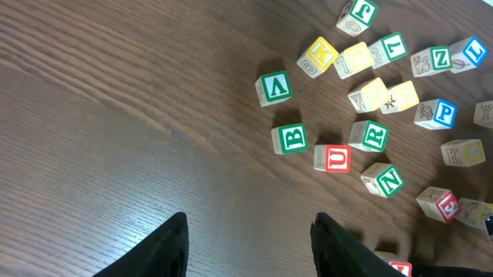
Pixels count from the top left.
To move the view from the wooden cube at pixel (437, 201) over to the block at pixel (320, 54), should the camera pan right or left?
left
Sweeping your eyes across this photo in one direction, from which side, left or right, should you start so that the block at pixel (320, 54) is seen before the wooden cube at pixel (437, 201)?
left
